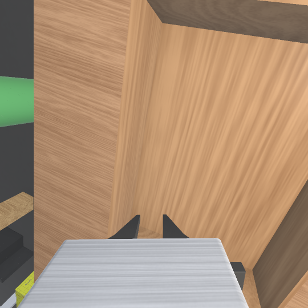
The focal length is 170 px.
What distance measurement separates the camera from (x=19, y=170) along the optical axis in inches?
70.54

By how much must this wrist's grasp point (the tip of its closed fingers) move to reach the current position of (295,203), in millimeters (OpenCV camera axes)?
(174, 12, 64)

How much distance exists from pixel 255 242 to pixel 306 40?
0.247 metres

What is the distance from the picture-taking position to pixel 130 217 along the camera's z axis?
292 mm

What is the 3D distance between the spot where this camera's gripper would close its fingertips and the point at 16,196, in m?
2.224

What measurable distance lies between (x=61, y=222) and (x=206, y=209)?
0.304 m

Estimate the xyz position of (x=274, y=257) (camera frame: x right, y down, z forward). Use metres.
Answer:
(0.154, 0.132, 0.207)

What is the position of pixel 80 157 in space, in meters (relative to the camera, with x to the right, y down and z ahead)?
(-0.123, 0.006, 0.290)

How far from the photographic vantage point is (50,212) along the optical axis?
0.365m

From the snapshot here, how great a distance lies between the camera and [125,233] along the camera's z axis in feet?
0.362

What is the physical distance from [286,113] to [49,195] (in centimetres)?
41.3

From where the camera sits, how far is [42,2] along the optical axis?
22.5cm

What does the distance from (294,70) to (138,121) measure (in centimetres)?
17.0

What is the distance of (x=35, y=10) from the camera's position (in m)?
0.232

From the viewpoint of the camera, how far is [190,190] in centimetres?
24.0

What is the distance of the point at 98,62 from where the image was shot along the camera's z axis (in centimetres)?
22.7

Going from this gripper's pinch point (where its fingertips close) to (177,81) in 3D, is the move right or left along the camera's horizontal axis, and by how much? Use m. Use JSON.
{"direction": "right", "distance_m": 0.030}

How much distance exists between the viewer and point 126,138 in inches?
7.20

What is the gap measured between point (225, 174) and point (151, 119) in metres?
0.123

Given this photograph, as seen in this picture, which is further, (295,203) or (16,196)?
(16,196)

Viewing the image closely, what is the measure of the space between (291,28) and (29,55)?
5.560ft

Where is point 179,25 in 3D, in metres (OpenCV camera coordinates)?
(0.029, -0.139, 0.181)
